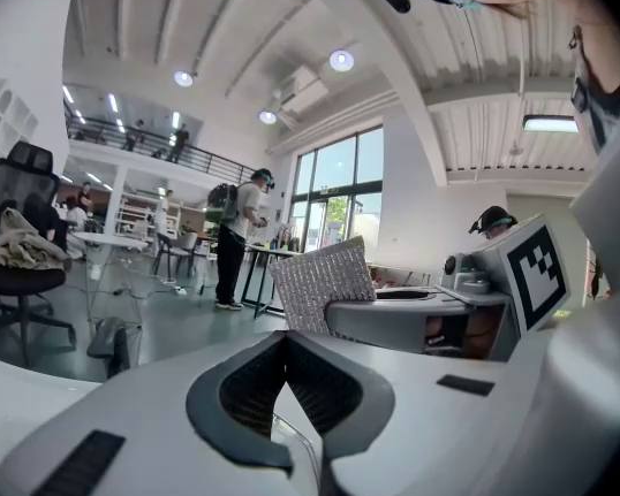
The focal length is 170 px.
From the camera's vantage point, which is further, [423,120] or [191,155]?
[191,155]

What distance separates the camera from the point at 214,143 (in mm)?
4926

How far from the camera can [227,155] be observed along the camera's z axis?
17.476 feet

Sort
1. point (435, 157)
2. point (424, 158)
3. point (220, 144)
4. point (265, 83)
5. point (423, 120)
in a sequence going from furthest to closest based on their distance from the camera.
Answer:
point (220, 144)
point (265, 83)
point (424, 158)
point (435, 157)
point (423, 120)

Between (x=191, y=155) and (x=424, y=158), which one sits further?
(x=191, y=155)

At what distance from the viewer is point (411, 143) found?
323.4 centimetres

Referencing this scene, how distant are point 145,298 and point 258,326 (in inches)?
48.87

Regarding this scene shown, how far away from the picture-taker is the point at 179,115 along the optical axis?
3.932m

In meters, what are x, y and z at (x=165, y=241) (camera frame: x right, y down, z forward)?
(-2.269, -0.090, 2.189)

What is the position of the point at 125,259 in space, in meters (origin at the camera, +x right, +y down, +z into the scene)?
(-3.409, 0.265, 2.177)

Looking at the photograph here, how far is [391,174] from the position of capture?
3550 mm

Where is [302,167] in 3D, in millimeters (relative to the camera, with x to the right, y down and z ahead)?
(-226, -2982, 6049)

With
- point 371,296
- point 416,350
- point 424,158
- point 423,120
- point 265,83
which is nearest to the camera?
point 416,350

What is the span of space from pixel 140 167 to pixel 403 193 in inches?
275.63

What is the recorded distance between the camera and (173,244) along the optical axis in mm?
2107

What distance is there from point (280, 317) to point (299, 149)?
5.760 metres

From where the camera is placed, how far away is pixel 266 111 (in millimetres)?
4630

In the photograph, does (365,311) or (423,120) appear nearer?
(365,311)

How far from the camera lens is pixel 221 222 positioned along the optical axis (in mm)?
1556

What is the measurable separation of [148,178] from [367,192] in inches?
260.92

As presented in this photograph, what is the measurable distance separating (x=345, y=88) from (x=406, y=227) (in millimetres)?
4322

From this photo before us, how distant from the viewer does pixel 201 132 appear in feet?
14.764

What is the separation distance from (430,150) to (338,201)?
2992 mm
